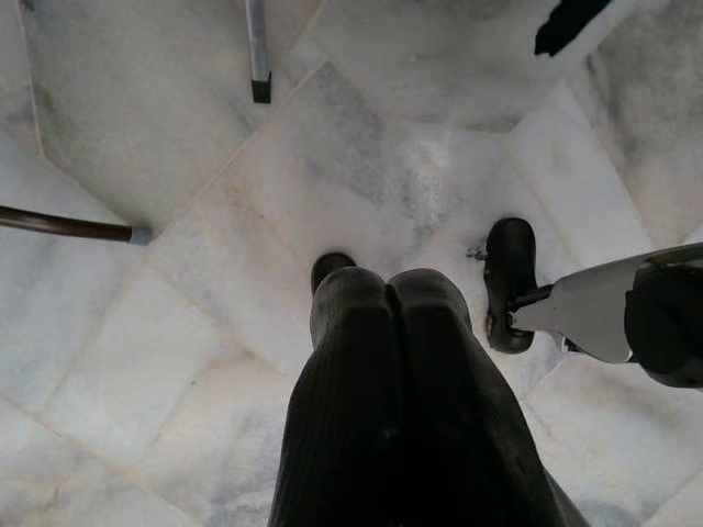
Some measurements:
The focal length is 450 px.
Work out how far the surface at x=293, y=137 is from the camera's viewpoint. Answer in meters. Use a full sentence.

Relative to the camera, the surface at x=293, y=137 sits at a depth of 0.587 meters.

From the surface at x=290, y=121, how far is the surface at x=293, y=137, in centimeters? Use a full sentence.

The actual distance between the surface at x=290, y=121 and the surface at x=293, y=137 is close to 2.1 centimeters.

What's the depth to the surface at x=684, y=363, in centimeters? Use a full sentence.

The range from the camera to the surface at x=684, y=363 is 28.5 centimeters.

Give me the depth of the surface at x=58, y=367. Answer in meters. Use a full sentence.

In camera coordinates, the surface at x=58, y=367 has a depth of 0.597 meters.

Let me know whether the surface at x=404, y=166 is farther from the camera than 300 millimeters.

Yes

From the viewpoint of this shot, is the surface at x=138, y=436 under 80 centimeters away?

Yes

